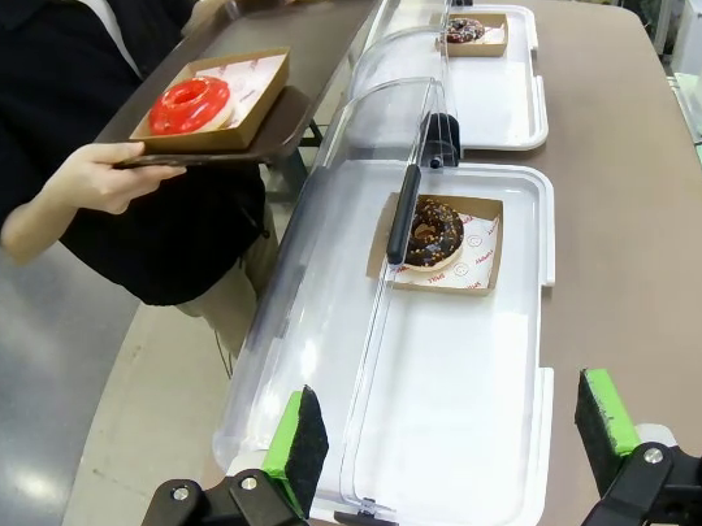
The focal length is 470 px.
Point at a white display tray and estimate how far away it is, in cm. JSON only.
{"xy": [449, 451], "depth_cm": 43.2}
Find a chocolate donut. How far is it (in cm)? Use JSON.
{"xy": [437, 235], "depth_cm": 54.8}
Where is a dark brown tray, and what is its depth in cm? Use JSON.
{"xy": [319, 27], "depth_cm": 50.8}
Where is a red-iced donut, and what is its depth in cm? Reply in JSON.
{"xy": [196, 105], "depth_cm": 37.8}
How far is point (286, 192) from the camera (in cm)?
185.3
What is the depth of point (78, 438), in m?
1.35
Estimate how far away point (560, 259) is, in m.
0.55
